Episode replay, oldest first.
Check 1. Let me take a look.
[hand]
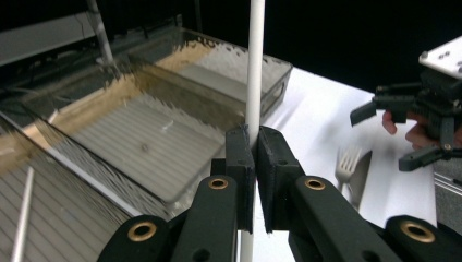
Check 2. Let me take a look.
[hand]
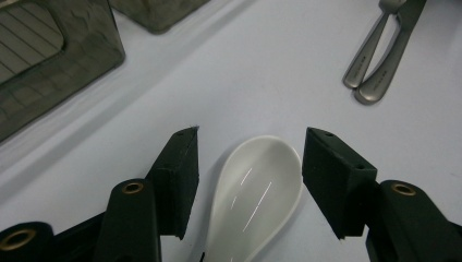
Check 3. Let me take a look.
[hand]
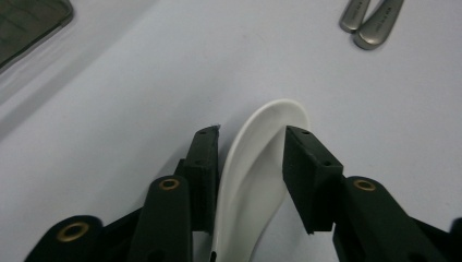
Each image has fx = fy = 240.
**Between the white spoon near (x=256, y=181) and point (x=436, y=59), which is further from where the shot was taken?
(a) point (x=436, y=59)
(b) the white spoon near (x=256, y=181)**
a

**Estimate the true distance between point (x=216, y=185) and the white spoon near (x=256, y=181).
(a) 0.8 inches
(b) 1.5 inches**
a

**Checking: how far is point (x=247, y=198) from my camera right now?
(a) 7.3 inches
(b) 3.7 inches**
b

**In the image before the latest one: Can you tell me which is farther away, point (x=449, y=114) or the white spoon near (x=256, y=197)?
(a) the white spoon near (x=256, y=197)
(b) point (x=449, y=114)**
b

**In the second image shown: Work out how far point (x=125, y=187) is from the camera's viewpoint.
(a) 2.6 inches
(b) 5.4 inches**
a

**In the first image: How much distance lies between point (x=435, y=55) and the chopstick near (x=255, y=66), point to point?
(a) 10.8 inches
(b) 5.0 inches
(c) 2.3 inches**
a

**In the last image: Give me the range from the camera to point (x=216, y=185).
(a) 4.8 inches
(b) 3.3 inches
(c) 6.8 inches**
b

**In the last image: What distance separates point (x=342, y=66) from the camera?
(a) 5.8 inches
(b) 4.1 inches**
a

